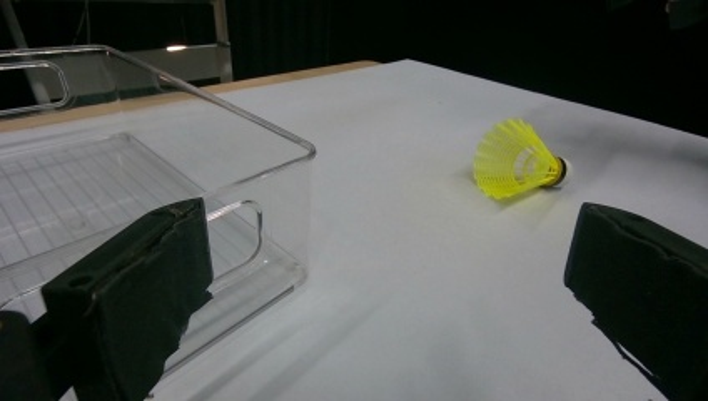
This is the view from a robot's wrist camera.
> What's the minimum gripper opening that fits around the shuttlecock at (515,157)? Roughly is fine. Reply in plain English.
Best guess: 6 centimetres.
